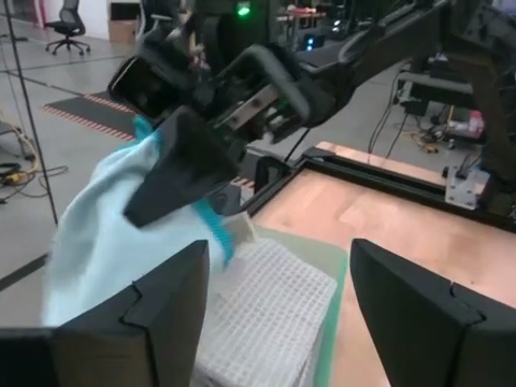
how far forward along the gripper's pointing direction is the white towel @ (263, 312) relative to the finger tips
About 5.9 in.
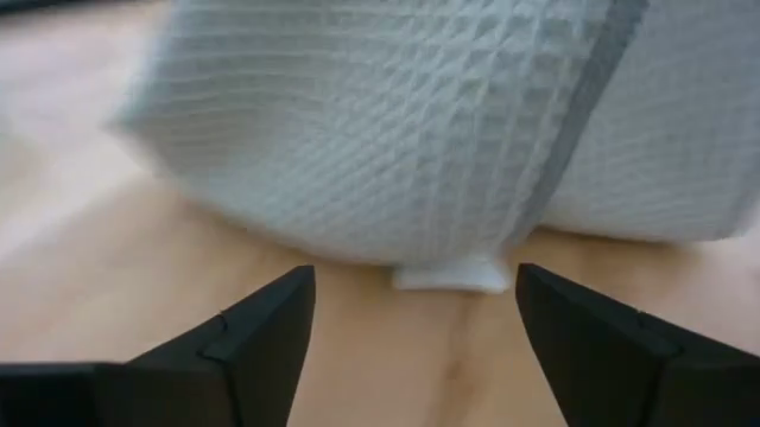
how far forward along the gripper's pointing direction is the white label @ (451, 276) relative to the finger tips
About 2.1 in.
